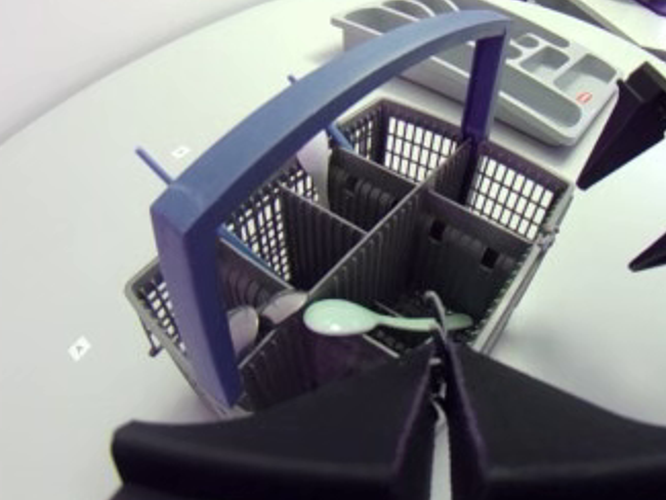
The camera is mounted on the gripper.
Q1. Farther one, the spot at <544, 50> or the spot at <544, 263>?
A1. That would be the spot at <544, 50>.

Q2. Estimate how far from the lens the spot at <56, 105> is. Use cm.
A2. Approximately 57cm.

Q3. Find the depth of the spot at <158, 228>. Use cm.
A3. The camera is 12cm from the spot at <158, 228>.

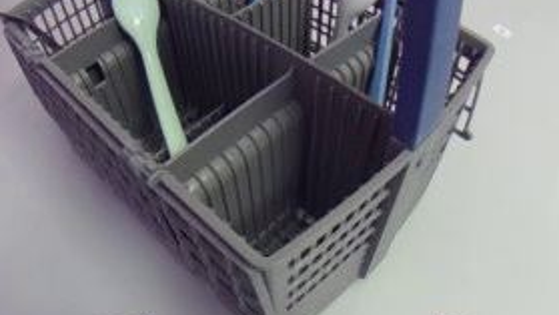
Q4. Farther one, the spot at <355, 259> or the spot at <435, 229>?
A4. That would be the spot at <435, 229>.

Q5. Estimate how far from the lens the spot at <133, 221> is. Use cm.
A5. Approximately 27cm.

Q6. Find the depth of the spot at <123, 143>. Use cm.
A6. The camera is 16cm from the spot at <123, 143>.

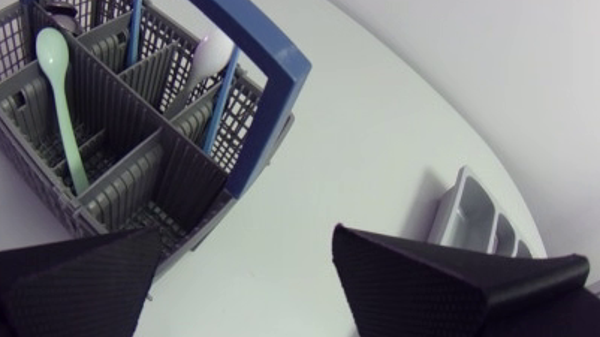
Q7. Farther one, the spot at <487, 84> or the spot at <232, 66>?
A7. That would be the spot at <487, 84>.

Q8. Estimate how far from the lens the spot at <54, 105> is. Use cm.
A8. Approximately 22cm.

Q9. Find the depth of the spot at <397, 111>. Use cm.
A9. The camera is 54cm from the spot at <397, 111>.

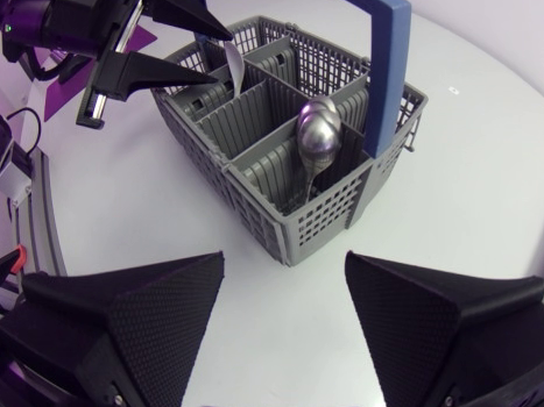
Q10. Farther one, the spot at <336, 392> or the spot at <68, 242>?
A10. That would be the spot at <68, 242>.

Q11. Estimate how far from the lens the spot at <234, 378> is. Use cm.
A11. Approximately 20cm.

Q12. Find the depth of the spot at <319, 49>. Use cm.
A12. The camera is 22cm from the spot at <319, 49>.

